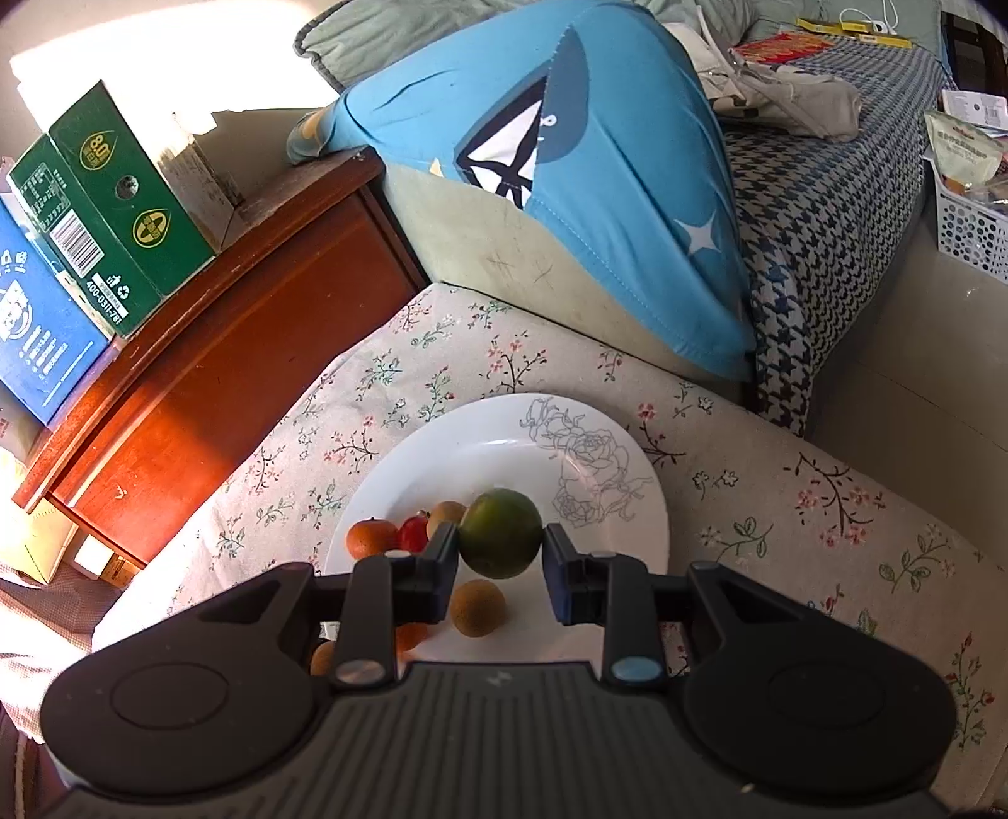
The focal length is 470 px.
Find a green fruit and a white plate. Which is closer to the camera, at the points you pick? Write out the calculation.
Green fruit: at (502, 524), depth ≈ 13.6 cm
White plate: at (589, 479), depth ≈ 24.5 cm
Comparison: 13.6 < 24.5
Closer to the camera: green fruit
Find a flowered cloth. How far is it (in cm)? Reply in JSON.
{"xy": [754, 499], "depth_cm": 20.4}
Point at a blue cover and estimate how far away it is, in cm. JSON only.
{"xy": [572, 109], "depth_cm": 17.6}
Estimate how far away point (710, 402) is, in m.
0.243
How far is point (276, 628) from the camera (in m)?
0.064
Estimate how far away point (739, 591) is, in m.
0.076
